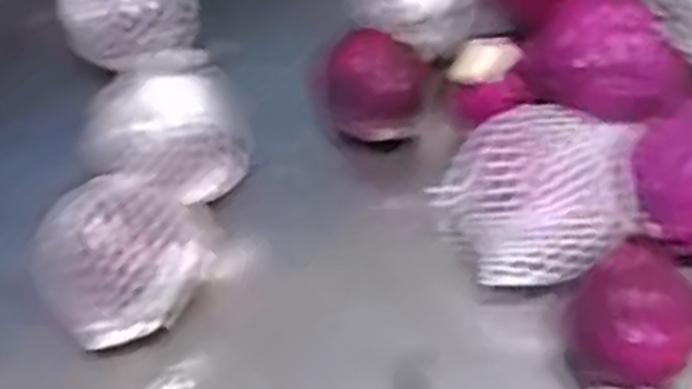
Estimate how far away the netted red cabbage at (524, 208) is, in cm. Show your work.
Opposite edges: (431, 196), (638, 197)
True span ~ 15.2 cm
Span in pixels = sqrt((638 - 431)**2 + (197 - 196)**2) = 207 px
Focal length ~ 910 px
Distance from the camera = focal length * true span / span in pixels = 910 * 15.2 / 207 = 66.8 cm
